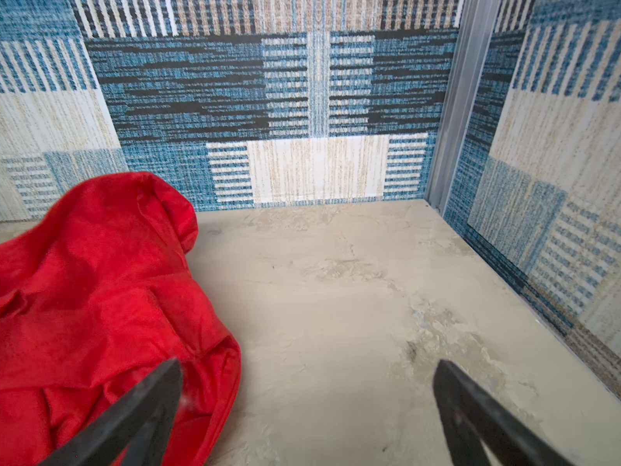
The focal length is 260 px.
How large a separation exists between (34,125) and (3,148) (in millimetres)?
71

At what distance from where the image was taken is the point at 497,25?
1.186 ft

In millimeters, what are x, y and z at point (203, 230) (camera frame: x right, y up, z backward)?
(-173, 4, -420)

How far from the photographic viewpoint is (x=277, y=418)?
201 mm

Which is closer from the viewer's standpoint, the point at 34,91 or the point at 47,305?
the point at 47,305

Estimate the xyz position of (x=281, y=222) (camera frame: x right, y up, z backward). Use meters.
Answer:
(-0.049, 0.017, -0.434)

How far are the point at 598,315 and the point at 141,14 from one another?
0.64 meters

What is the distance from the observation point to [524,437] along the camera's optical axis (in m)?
0.06

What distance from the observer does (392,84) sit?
1.408 feet

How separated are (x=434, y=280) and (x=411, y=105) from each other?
28.7cm

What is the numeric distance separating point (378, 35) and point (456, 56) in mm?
129

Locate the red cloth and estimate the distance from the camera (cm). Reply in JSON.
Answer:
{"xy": [79, 302], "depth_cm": 18.0}

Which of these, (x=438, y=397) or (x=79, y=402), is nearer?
(x=438, y=397)

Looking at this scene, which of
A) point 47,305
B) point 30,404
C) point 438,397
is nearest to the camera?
point 438,397

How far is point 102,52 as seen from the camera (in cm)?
37.4

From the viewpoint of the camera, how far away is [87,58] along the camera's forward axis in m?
0.38

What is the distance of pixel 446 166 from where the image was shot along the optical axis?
48.2cm

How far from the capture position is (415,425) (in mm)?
198
